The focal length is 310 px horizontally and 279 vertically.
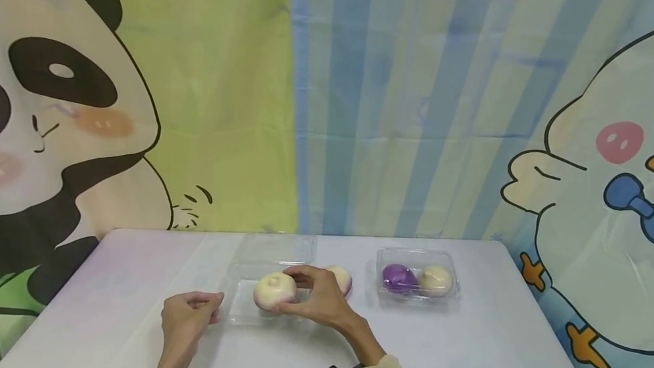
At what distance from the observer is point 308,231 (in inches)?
31.48

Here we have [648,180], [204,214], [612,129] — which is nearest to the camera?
[648,180]

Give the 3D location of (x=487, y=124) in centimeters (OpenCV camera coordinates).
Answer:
(32.9, -13.6, 61.2)

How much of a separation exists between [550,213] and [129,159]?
92.5 centimetres

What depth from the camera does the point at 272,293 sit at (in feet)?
1.84

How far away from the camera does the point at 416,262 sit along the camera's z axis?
2.274ft

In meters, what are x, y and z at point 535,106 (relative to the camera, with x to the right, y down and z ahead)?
(0.409, -0.170, 0.578)

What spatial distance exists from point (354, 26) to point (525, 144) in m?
0.45

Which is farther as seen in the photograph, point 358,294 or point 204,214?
point 204,214

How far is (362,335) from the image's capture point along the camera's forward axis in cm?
50.3

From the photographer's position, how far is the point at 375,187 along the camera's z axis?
2.266 ft

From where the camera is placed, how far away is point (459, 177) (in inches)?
27.07

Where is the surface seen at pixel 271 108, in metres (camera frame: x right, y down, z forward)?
(-0.099, -0.150, 0.574)

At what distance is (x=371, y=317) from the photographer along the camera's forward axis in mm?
631

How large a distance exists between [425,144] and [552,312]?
50.9 cm

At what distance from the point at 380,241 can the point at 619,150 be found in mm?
542

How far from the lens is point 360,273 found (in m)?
0.71

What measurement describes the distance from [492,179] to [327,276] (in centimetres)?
45.3

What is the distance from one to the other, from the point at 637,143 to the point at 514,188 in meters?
0.25

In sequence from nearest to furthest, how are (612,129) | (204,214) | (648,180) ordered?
1. (648,180)
2. (612,129)
3. (204,214)

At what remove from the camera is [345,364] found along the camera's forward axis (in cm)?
56.5

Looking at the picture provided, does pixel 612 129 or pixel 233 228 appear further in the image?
pixel 233 228
